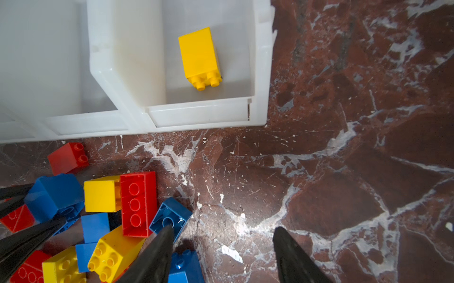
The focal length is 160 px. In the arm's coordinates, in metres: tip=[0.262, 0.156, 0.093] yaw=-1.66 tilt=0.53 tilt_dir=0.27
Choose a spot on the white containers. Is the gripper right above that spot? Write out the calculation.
White containers: pixel (201, 115)
Where the gripper would land: (235, 192)
Error right in the image ≈ -0.025 m
Error up in the image ≈ 0.075 m
Image right, in the arm's axes = (cos(yaw), sin(yaw)) = (cos(-1.66), sin(-1.66)) = (-0.089, -0.996)
Image up, in the arm's axes = (-sin(yaw), cos(yaw)) = (0.996, -0.089)
Move = error right * image right + error up * image up = -0.025 * (-0.089, -0.996) + 0.075 * (0.996, -0.089) = (0.077, 0.018) m
New position = tip + move = (0.262, 0.156) + (0.077, 0.018) = (0.339, 0.174) m
Length of the move = sqrt(0.077^2 + 0.018^2) = 0.079 m
Lined up (within 0.02 m)? 0.079 >= 0.02, so no
